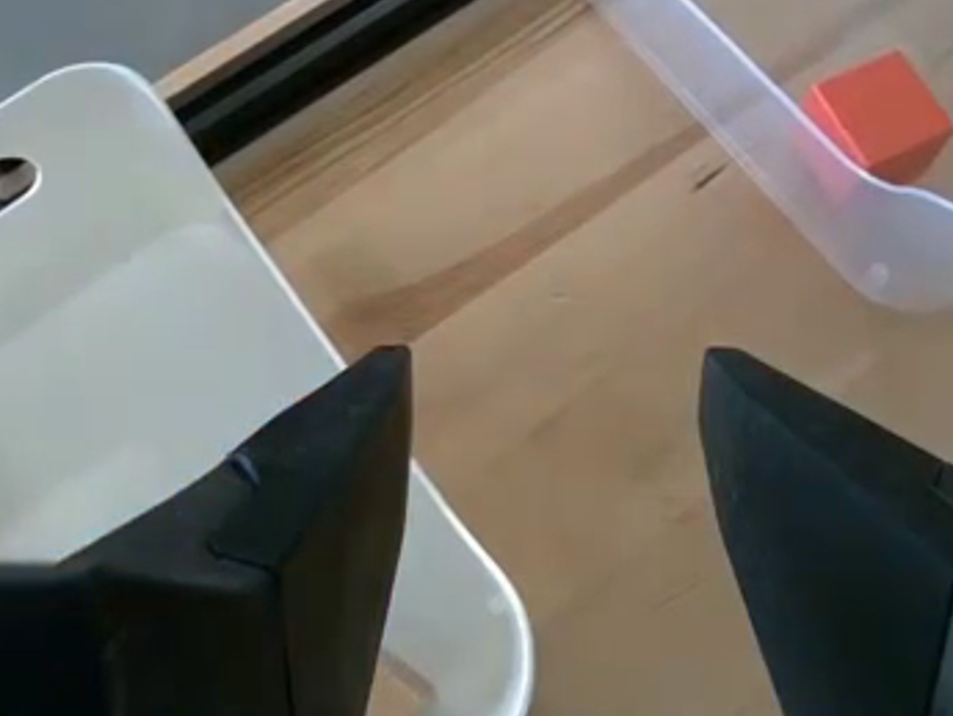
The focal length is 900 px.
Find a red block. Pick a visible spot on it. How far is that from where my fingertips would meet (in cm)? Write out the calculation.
Where the fingertips would meet: pixel (572, 395), depth ≈ 11.0 cm
Red block: pixel (874, 106), depth ≈ 26.1 cm
Ahead = object depth − fingertip depth = 26.1 − 11.0 = 15.1 cm
Right of the fingertips ≈ 10.2 cm
Down from the fingertips ≈ -5.8 cm
Straight-line distance = √(ahead² + right² + down²) = √(15.1² + 10.2² + (-5.8)²) = 19.1 cm
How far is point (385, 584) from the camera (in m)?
0.088
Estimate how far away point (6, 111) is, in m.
0.231
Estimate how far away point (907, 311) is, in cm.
26.9
